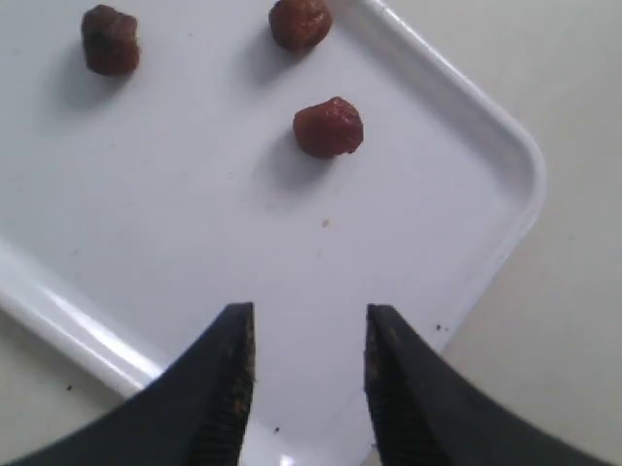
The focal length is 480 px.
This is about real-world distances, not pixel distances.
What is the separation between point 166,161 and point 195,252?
0.130ft

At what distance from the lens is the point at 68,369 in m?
0.191

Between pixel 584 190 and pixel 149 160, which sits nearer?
pixel 149 160

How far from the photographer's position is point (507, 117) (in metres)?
0.225

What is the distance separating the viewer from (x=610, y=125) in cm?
23.4

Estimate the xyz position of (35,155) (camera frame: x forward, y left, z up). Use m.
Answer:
(0.189, 0.107, 0.022)

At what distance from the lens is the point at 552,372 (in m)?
0.227

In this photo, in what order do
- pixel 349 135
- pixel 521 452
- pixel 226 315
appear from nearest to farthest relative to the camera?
1. pixel 521 452
2. pixel 226 315
3. pixel 349 135

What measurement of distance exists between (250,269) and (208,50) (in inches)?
3.69

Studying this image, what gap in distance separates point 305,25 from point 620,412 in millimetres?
233

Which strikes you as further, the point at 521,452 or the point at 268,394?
the point at 268,394

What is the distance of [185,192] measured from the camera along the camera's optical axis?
0.199 metres

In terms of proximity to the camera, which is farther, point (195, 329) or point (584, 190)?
point (584, 190)

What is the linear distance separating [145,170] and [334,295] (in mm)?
96

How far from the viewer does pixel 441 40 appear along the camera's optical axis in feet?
0.725

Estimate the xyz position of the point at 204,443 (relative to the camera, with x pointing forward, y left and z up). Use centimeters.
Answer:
(7.2, 1.6, -3.5)

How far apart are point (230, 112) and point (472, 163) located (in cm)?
11.2

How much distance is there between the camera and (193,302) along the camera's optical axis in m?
0.199

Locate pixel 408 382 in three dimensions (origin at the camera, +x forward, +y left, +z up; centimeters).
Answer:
(8.3, -1.7, -2.9)

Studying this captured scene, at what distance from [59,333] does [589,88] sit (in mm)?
260

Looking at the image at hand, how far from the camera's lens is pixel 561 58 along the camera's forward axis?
0.231m

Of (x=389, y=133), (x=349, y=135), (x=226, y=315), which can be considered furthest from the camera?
(x=389, y=133)

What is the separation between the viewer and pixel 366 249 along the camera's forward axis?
21.2cm
